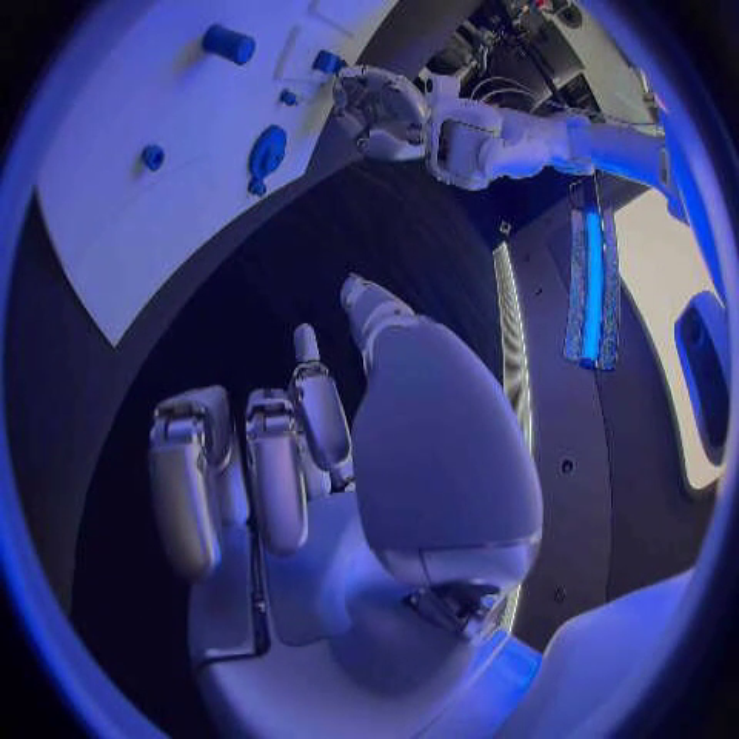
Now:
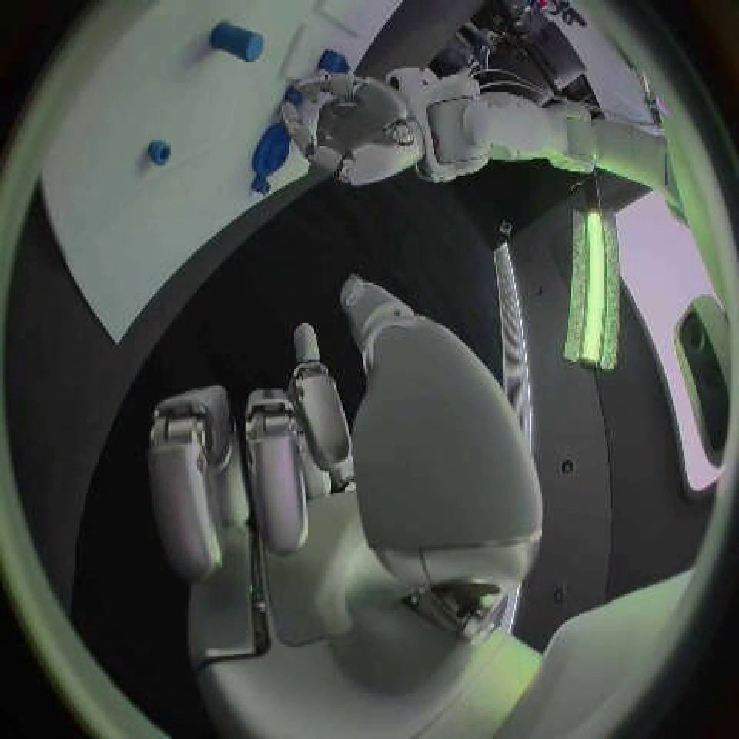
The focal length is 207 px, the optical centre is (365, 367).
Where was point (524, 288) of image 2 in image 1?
[523, 290]
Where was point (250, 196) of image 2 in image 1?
[246, 198]
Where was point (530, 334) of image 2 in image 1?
[529, 335]
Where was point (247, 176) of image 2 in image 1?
[243, 178]
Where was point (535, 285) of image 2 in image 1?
[534, 285]
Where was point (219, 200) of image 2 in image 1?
[217, 202]
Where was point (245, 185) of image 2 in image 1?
[242, 187]
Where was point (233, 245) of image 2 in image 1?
[231, 246]
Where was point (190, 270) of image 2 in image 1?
[188, 271]
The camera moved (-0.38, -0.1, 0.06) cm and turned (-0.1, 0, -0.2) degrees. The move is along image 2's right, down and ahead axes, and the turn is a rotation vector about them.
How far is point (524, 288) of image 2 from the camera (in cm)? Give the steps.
Same point in image 1: (523, 290)
Lens distortion: too large to triangulate
Depth by eye ≈ 193.7 cm
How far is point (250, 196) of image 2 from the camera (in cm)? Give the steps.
Same point in image 1: (246, 198)
Lens distortion: too large to triangulate
Depth by eye ≈ 22.9 cm
